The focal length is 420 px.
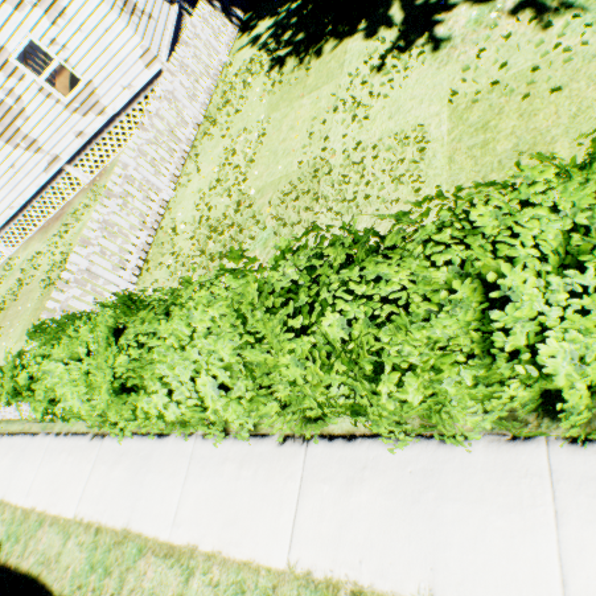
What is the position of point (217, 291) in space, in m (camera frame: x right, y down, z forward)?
(-0.64, -0.05, 3.55)

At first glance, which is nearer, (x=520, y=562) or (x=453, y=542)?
(x=520, y=562)

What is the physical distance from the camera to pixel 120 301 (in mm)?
4478

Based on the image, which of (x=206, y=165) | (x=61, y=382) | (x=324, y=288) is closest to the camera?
(x=324, y=288)

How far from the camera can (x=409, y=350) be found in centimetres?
213

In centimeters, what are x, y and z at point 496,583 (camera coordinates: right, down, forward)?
(134, 192, 272)

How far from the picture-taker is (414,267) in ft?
7.68

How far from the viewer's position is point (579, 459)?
8.93ft

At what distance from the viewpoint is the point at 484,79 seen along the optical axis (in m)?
5.21

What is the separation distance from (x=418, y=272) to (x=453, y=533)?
2.06 metres

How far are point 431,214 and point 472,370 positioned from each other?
3016mm

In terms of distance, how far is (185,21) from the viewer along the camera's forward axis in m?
16.3

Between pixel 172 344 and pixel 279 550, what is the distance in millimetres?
2158

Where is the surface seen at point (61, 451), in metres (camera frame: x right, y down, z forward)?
(-3.89, 2.55, 7.41)

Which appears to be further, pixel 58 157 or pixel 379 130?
pixel 58 157

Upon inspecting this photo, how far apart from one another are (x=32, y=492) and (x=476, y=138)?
860 centimetres

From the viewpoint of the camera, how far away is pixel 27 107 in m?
13.4

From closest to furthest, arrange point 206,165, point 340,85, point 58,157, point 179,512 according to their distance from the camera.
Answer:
1. point 179,512
2. point 340,85
3. point 206,165
4. point 58,157

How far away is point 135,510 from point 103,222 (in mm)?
5418

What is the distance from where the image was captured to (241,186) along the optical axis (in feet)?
26.5

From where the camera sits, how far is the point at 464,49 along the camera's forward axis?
5.75 metres

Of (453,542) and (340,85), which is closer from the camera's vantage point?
(453,542)

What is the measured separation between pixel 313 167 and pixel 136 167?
4507 millimetres
